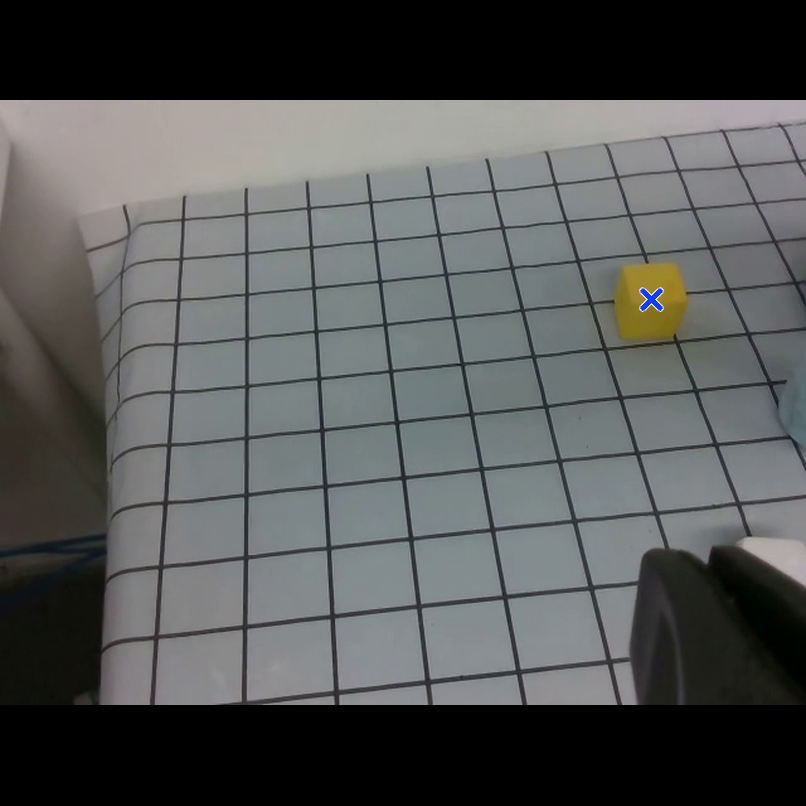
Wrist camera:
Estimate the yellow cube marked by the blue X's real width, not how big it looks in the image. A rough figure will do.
5cm
